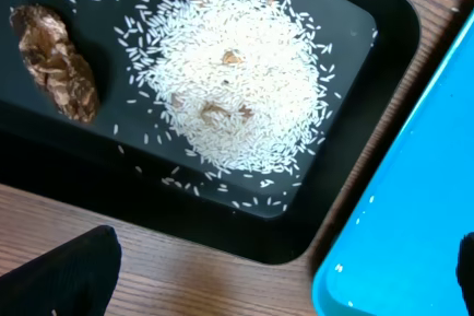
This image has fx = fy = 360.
The left-right offset of the black tray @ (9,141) with respect to the end effector is 17.4 cm to the left.
Judging by eye, the black tray is 21.7 cm from the camera.
